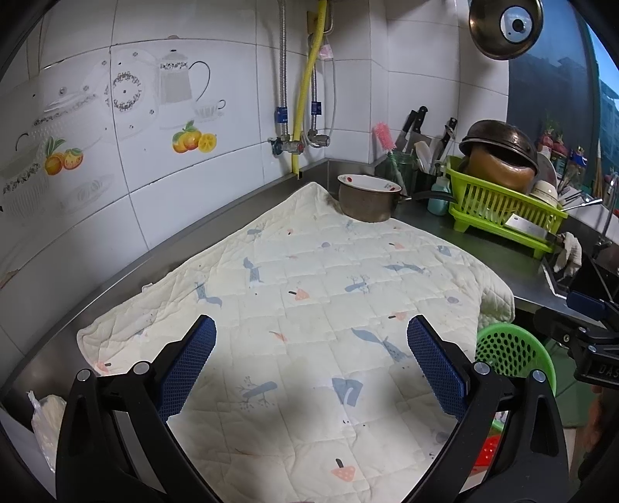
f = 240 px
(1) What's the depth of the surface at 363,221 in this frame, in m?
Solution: It's roughly 0.637 m from the lens.
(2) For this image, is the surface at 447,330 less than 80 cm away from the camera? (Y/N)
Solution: Y
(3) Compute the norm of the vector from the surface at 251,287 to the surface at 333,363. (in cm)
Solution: About 21.0 cm, straight-line.
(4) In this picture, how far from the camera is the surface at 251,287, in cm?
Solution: The camera is 43.2 cm from the surface at 251,287.
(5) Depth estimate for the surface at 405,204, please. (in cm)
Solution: Its depth is about 76.4 cm.
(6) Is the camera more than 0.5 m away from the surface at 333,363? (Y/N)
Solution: N
